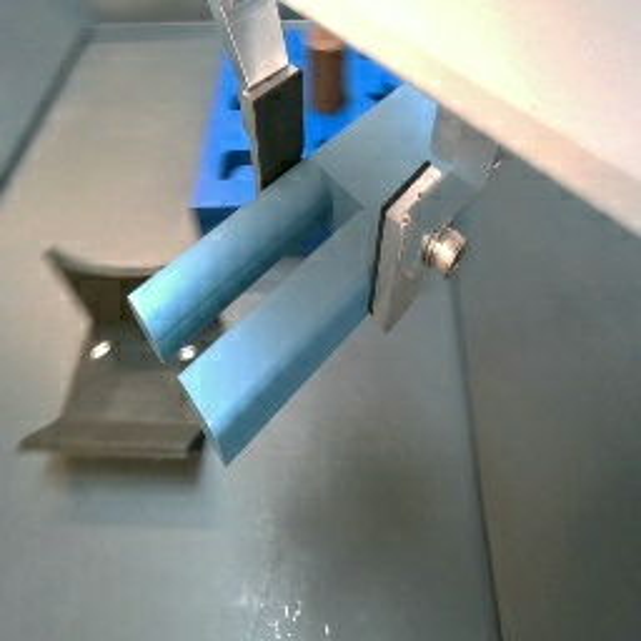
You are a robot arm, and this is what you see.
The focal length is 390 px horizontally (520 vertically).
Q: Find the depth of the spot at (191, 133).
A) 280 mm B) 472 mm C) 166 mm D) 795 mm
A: B
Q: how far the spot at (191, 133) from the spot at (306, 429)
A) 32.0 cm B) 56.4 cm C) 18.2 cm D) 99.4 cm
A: A
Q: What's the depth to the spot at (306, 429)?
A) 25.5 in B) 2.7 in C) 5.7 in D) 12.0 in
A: D
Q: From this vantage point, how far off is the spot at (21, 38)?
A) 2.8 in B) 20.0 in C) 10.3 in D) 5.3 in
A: B
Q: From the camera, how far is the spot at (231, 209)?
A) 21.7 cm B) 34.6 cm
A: B
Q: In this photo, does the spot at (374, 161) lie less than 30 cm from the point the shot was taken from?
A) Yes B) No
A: A
